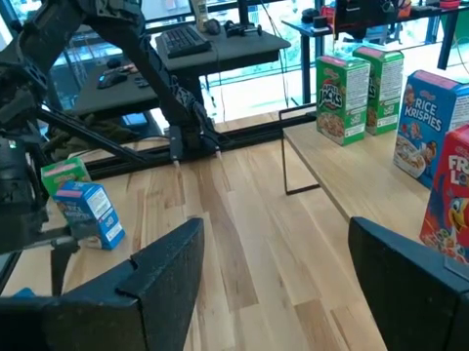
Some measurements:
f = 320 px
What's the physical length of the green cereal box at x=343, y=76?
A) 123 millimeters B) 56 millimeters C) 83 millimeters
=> A)
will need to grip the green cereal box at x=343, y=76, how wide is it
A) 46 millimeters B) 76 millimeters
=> B)
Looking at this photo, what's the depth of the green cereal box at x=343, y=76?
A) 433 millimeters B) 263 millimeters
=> A)
